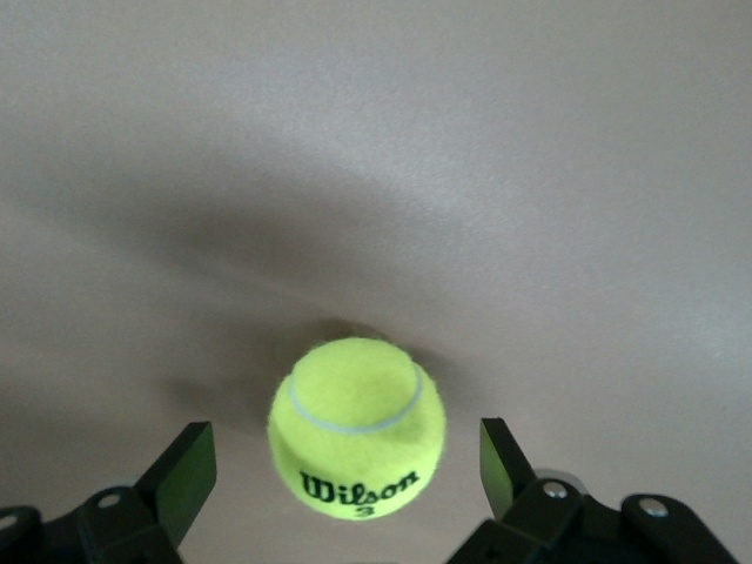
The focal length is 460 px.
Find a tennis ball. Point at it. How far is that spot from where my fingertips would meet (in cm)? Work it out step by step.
Where the fingertips would meet: pixel (348, 449), depth ≈ 16.4 cm
Tennis ball: pixel (356, 429), depth ≈ 15.4 cm
Forward = object depth - fingertip depth = 15.4 - 16.4 = -1.0 cm
Right of the fingertips ≈ 0.3 cm
Down from the fingertips ≈ -1.1 cm
Total distance = sqrt(forward^2 + right^2 + down^2) = sqrt((-1.0)^2 + 0.3^2 + (-1.1)^2) = 1.5 cm
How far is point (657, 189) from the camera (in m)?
0.203
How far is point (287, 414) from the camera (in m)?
0.163
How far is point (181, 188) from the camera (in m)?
0.183
